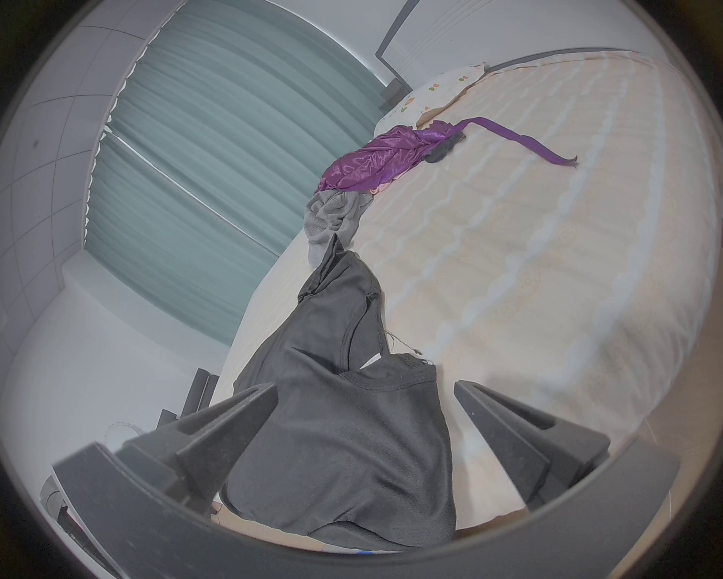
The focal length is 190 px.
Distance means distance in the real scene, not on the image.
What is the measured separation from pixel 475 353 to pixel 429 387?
0.135ft

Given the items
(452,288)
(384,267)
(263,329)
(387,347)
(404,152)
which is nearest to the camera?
(452,288)

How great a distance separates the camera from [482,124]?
26.8 cm

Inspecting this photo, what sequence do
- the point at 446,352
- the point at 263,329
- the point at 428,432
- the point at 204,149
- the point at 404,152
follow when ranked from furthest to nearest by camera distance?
the point at 204,149 > the point at 263,329 > the point at 404,152 > the point at 446,352 > the point at 428,432

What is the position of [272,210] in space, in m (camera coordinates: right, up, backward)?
(-0.772, 0.681, -1.531)

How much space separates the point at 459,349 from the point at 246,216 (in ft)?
6.176

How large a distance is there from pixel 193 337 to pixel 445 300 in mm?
3089

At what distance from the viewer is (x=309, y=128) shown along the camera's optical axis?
47.88 inches

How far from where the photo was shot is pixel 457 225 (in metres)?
0.205

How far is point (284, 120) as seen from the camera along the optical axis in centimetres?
113.9

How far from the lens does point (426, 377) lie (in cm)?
13.7

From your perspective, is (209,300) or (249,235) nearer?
(249,235)

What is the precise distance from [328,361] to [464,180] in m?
0.315

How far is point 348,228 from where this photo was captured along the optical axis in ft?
1.386

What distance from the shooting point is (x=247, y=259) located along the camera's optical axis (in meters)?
1.743

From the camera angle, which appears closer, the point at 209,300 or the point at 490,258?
the point at 490,258

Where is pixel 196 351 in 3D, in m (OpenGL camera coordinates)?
(-2.166, -0.807, -2.025)

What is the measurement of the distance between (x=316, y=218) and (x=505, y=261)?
1.339ft

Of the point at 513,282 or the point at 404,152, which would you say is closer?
the point at 513,282

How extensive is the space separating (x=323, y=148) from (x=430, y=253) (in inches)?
62.75

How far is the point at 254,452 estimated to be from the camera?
25.3 cm

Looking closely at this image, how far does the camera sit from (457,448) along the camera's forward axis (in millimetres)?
97

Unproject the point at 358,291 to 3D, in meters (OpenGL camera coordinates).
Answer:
(-0.005, -0.004, -0.287)
